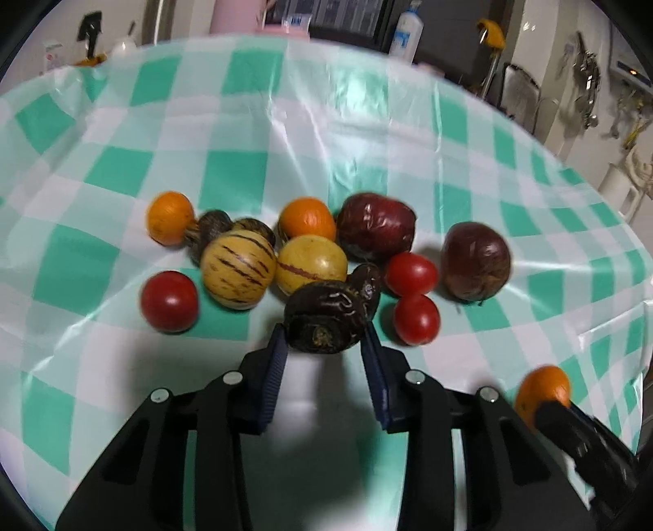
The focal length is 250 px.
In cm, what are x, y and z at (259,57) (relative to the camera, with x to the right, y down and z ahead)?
(-6.3, -20.2, 17.2)

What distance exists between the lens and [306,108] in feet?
0.64

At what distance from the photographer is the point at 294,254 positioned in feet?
0.47

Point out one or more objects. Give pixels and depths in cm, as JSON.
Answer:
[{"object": "dark wrinkled fruit", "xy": [325, 323], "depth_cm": 10.6}, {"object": "wrinkled maroon fruit", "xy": [376, 227], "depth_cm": 17.4}]

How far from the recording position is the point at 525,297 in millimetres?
210

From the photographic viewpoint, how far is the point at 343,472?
95mm

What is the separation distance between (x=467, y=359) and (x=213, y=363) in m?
0.17

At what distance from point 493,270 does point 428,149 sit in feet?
0.48

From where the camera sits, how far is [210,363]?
0.12m

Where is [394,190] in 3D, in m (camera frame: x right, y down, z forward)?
(0.066, -0.074, 0.226)

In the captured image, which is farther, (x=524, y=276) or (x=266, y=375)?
(x=524, y=276)

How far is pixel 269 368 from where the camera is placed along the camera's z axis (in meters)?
0.09

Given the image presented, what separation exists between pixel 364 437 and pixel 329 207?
0.588 feet

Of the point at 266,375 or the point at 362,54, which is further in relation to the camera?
the point at 362,54

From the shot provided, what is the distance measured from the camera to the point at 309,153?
0.670 ft

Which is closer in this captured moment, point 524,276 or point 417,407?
point 417,407

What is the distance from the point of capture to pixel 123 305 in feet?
0.43

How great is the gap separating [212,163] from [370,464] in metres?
0.24
